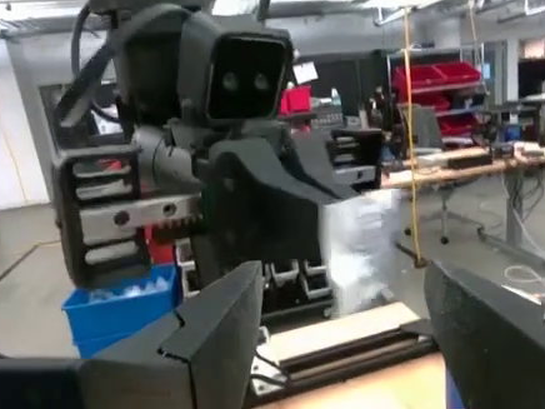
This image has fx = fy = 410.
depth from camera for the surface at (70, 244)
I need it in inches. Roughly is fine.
6 inches
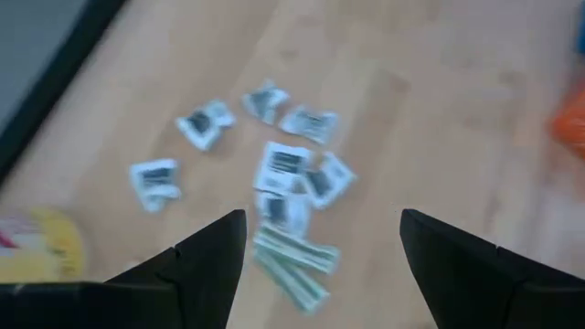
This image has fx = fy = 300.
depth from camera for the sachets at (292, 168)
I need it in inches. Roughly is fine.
13 inches
